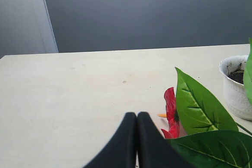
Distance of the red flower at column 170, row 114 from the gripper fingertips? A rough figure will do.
Roughly 0.25 m
